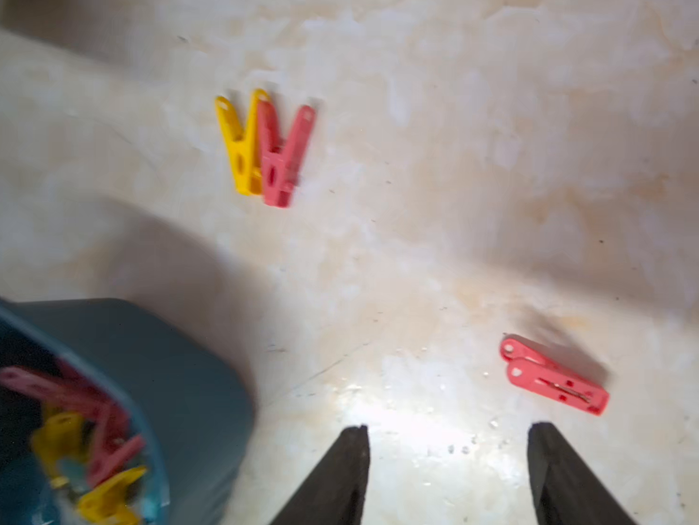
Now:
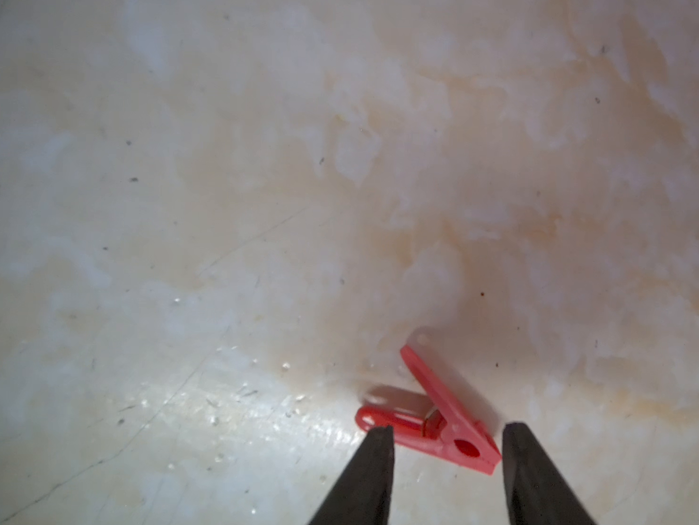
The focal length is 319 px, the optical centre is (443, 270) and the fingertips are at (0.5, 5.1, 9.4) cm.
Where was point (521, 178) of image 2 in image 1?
[630, 151]
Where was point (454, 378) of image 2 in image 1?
[581, 308]
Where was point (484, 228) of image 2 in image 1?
[600, 191]
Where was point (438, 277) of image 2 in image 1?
[565, 230]
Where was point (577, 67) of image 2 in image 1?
[673, 61]
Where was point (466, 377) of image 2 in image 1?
[591, 308]
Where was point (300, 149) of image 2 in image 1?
[472, 154]
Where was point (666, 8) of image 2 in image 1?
out of view
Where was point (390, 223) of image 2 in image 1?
[529, 194]
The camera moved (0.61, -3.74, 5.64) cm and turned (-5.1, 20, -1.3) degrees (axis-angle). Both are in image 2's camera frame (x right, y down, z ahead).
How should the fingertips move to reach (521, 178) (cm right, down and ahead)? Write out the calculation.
In image 1: (630, 151)
Lens distortion: small, but non-square pixels can throw off triangulation
Estimated depth: about 12.4 cm
Right of the camera: about 3.0 cm
Down from the camera: about -3.3 cm
Offset = (right, down, depth) - fingertips = (3.0, -3.3, 12.4) - (0.5, 5.1, 9.4) = (2.5, -8.4, 3.0) cm
Between the fingers? no
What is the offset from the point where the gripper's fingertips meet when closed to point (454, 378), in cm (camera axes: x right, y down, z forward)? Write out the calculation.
In image 1: (581, 308)
Lens distortion: small
Without the rotation = (581, 308) rotated by (5.1, -20, 1.3) degrees = (461, 279)
Parallax in y = 279 - 378 = -99 px
Pixels from centre = 279 - 270 = 9 px
Depth = (focal length * move down - pixels from centre * move ahead) / parallax = (319 * (-3.74) - 9 * 5.64) / (-99) = (-1193.06 - 50.76) / (-99) = -1243.82 / (-99) = 12.6 cm
Right of the camera: about 0.4 cm
Down from the camera: about 4.0 cm
Offset = (right, down, depth) - fingertips = (0.4, 4.0, 12.6) - (0.5, 5.1, 9.4) = (-0.1, -1.1, 3.2) cm
Between the fingers? no
